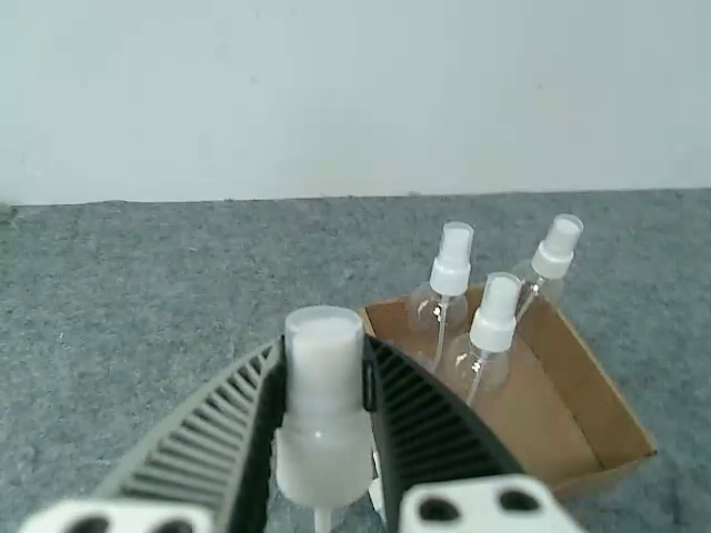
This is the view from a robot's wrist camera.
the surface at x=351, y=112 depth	46 centimetres
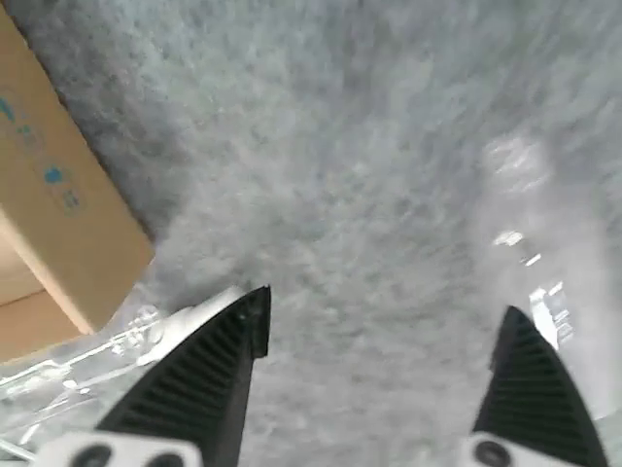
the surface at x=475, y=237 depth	18 centimetres
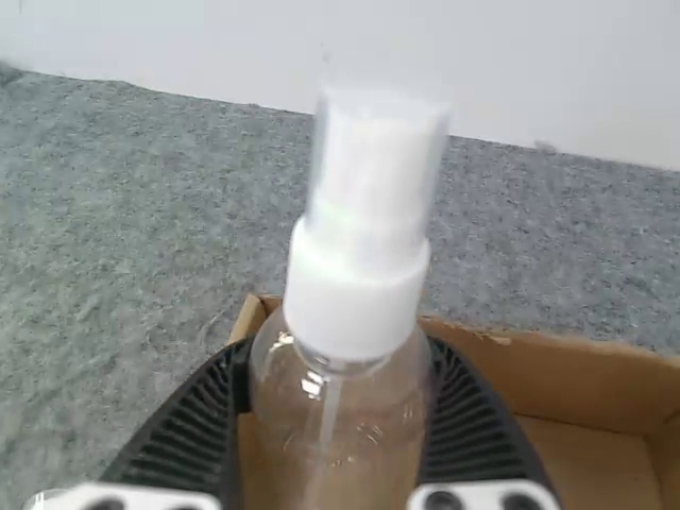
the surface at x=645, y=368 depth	15 centimetres
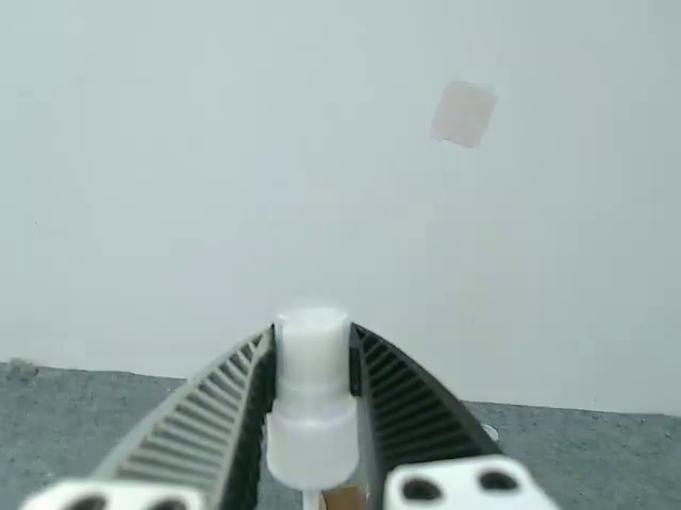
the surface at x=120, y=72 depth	46 centimetres
